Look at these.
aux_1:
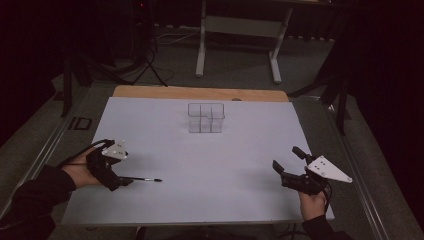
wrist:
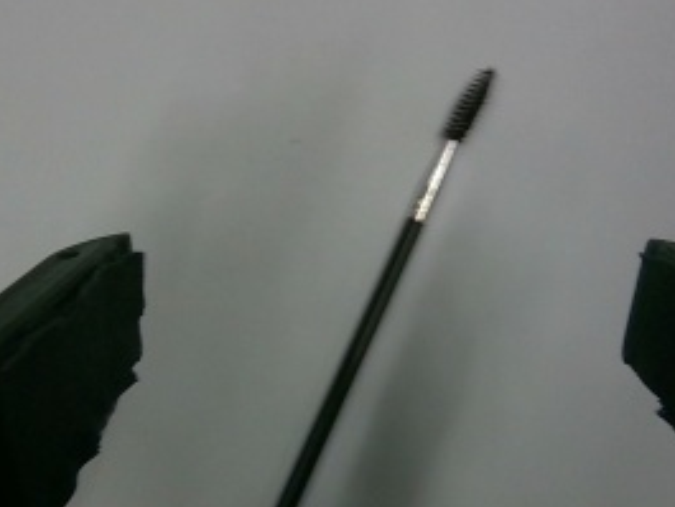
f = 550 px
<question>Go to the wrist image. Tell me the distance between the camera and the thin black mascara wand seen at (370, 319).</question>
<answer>Roughly 0.175 meters.</answer>
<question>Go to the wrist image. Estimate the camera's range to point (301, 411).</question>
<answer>0.171 meters.</answer>
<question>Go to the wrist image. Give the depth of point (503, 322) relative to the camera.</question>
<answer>That's 0.172 meters.</answer>
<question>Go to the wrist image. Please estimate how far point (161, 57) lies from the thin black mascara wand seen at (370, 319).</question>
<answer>They're about 0.121 meters apart.</answer>
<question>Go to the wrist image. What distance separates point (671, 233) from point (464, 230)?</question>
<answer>Roughly 0.064 meters in a straight line.</answer>
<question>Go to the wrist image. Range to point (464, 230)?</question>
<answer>The depth is 0.178 meters.</answer>
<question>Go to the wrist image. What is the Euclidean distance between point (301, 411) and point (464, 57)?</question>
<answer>About 0.130 meters apart.</answer>
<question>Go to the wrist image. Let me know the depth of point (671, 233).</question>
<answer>Roughly 0.174 meters from the viewpoint.</answer>
